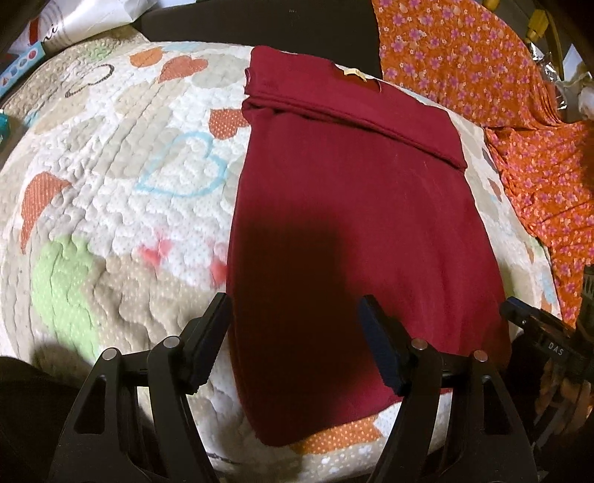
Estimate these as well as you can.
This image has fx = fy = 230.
From the camera's point of view, is the point at <309, 379> or the point at <109, 166> farther away?
(a) the point at <309, 379> (b) the point at <109, 166>

(b)

From the camera's point of view, is the point at <258, 54> or the point at <241, 161> farther away?
(a) the point at <258, 54> (b) the point at <241, 161>

(a)

From the camera's point of view, is the point at <297, 182> or the point at <118, 287> farther away?
(a) the point at <297, 182> (b) the point at <118, 287>

(a)

What is the distance between the camera and the point at <454, 241>?
(a) 40.1 centimetres (b) 21.5 centimetres

(b)

Judging from the image, how far is the point at <109, 166> from the point at <454, 241>?
(a) 21.4 centimetres (b) 39.0 centimetres

(b)

How long would a straight line from the point at <258, 54> to the point at <309, 379> be?
(a) 11.8 centimetres (b) 21.8 centimetres (c) 74.7 centimetres (d) 40.4 centimetres

(d)

